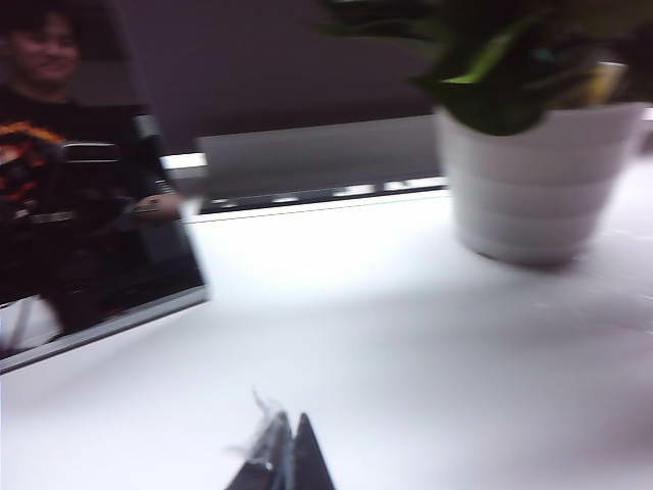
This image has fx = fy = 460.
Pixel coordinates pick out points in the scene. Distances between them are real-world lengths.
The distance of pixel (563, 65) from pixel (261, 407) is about 24.6 cm.
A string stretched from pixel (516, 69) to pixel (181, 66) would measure 39.0 cm.
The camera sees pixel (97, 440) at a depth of 25.7 cm.
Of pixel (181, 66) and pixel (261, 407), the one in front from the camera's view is pixel (261, 407).
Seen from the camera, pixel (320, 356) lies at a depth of 30.3 cm.
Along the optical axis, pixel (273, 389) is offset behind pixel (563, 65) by 4.6 cm.
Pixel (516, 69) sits 23.1 cm from the camera.
